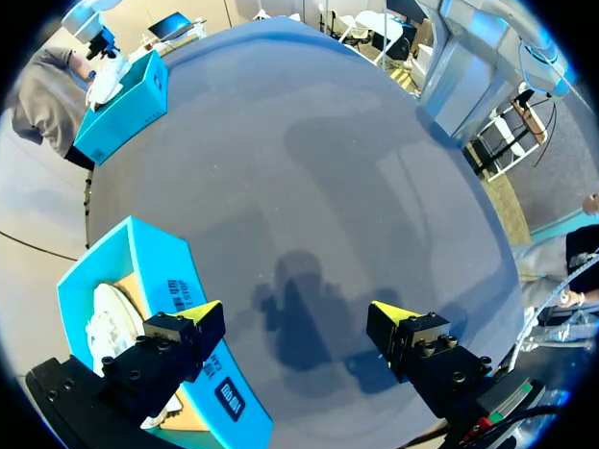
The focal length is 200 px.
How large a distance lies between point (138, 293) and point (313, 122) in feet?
1.622

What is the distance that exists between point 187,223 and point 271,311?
213 mm

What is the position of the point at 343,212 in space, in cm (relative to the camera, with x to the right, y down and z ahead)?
(7.2, -1.9, 32.8)

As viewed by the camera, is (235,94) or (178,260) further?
(235,94)

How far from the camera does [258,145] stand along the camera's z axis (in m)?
0.371

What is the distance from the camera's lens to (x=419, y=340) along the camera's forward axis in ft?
0.202

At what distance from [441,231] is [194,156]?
51.5 cm

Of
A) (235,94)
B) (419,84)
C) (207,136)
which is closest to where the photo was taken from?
(207,136)

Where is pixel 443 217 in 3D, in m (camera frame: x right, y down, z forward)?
(0.279, -0.014, 0.322)

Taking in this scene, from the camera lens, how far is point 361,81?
43.6 centimetres

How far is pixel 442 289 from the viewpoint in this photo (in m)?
0.284

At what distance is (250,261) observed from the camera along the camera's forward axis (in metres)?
0.308

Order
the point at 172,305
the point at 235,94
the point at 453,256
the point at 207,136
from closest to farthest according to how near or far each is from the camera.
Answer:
1. the point at 172,305
2. the point at 453,256
3. the point at 207,136
4. the point at 235,94

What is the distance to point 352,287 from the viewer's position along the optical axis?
29.3cm

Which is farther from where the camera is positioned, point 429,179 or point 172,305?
point 429,179

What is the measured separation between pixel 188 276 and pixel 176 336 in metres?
0.248

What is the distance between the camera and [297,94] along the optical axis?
1.366ft

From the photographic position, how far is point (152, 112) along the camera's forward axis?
0.393 m

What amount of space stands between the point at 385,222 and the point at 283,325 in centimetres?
23.3

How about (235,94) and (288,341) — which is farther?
(235,94)

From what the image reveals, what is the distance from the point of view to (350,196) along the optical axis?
33.6 cm

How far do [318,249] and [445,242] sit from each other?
0.799 ft

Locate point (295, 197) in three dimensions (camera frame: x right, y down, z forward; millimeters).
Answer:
(-6, -45, 337)
